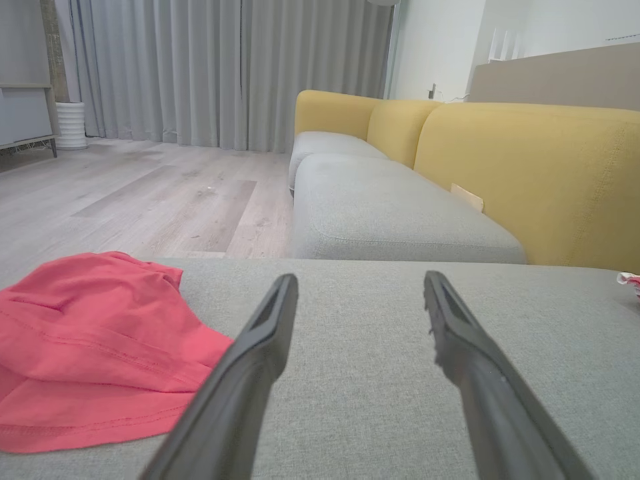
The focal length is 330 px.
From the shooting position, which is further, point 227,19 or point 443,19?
point 227,19

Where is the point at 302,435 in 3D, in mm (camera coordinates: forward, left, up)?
(226, 13, -139)

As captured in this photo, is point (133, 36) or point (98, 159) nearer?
point (98, 159)

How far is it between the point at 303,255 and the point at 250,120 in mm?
3290

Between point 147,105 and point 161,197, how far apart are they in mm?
2119

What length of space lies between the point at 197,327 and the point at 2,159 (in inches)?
118.31

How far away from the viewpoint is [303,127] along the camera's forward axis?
2.91 metres

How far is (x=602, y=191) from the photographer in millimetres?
632

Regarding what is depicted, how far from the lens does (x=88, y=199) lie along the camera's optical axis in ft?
5.92

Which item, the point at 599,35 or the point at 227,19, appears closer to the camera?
the point at 599,35

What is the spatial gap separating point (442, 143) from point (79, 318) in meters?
1.43

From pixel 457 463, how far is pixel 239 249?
4.094ft

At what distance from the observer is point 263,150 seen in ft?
12.45

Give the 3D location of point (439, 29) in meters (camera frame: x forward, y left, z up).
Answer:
(2.217, -0.833, 1.478)

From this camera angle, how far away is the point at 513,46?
1678mm

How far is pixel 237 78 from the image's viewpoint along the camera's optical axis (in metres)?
3.50

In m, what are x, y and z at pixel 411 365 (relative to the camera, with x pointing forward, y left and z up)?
(0.288, -0.084, -0.116)

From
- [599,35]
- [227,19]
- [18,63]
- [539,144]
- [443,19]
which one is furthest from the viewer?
[227,19]

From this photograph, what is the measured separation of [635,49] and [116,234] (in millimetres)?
1928

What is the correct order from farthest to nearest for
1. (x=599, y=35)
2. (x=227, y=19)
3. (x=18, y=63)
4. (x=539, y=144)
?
(x=227, y=19), (x=18, y=63), (x=599, y=35), (x=539, y=144)

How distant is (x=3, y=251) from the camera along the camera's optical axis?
1227 mm

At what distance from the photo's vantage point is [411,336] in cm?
32.5

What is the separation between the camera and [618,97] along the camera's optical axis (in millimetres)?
878
